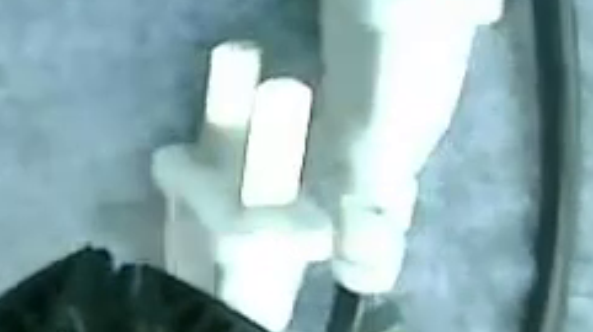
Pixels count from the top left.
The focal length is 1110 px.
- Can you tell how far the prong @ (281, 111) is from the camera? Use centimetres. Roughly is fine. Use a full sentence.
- Looking through the camera, the prong @ (281, 111) is about 13 cm away.
